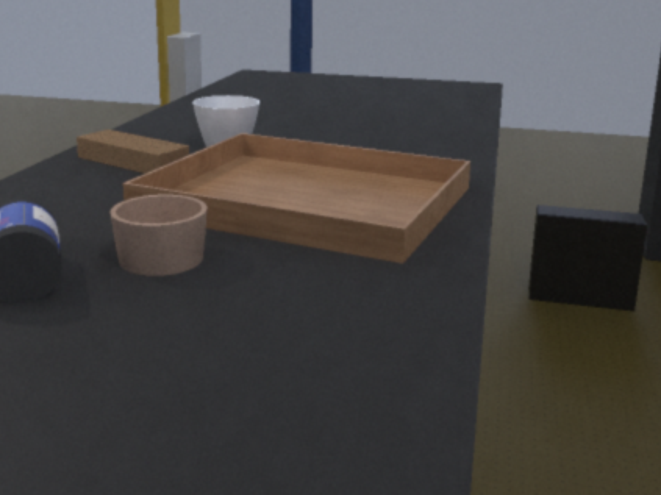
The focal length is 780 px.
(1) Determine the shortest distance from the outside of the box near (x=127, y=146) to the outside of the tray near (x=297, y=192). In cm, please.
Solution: 3
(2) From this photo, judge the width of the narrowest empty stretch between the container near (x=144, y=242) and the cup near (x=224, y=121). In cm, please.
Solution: 28
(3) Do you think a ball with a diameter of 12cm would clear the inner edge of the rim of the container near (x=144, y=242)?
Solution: No
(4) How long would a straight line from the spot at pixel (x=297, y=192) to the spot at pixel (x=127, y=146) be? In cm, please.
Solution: 22
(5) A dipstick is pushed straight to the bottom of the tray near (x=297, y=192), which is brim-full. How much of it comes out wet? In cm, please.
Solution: 3
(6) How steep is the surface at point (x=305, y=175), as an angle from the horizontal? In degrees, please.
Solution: 0
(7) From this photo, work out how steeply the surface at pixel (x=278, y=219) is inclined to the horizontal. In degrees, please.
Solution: 90
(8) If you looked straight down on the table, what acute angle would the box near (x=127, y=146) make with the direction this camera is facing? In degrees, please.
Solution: 57
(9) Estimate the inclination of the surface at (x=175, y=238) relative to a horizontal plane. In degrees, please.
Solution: 85
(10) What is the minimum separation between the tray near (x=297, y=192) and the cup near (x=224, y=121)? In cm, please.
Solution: 1
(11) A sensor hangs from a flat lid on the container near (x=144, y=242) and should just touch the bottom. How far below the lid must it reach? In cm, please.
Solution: 4
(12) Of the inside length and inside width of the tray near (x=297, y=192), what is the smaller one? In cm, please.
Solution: 22
